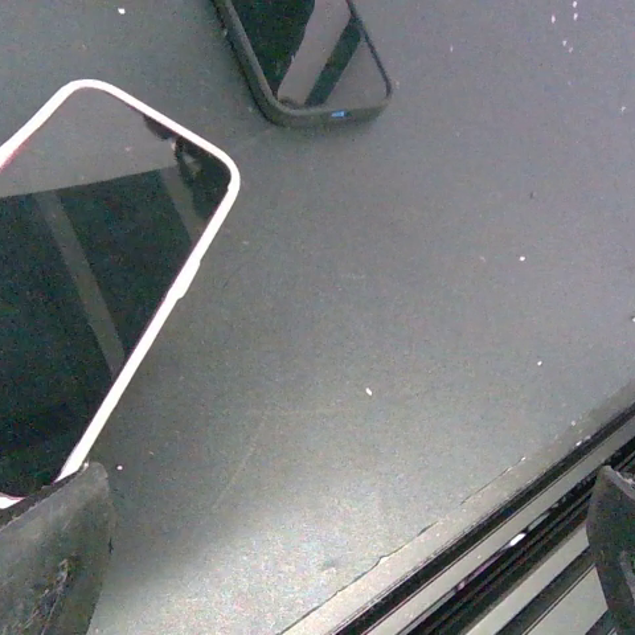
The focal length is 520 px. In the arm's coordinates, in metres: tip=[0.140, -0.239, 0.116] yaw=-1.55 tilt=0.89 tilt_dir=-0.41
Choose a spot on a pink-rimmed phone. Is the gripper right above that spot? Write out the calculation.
Pink-rimmed phone: at (44, 293)
Where the gripper would land: (213, 502)
Gap right in the image ≈ -0.066 m
Gap up in the image ≈ 0.065 m
Image right, in the arm's axes = (cos(yaw), sin(yaw)) = (cos(-1.55), sin(-1.55)) = (0.021, -1.000)
Image up, in the arm's axes = (-sin(yaw), cos(yaw)) = (1.000, 0.021)
Move = gap right · image right + gap up · image up = -0.066 · (0.021, -1.000) + 0.065 · (1.000, 0.021) = (0.064, 0.067) m
Target = tip + move = (0.140, -0.239) + (0.064, 0.067) = (0.204, -0.172) m
Length of the move = √(0.064² + 0.067²) = 0.093 m
Lined up (within 0.02 m)? 0.093 ≥ 0.02, so no
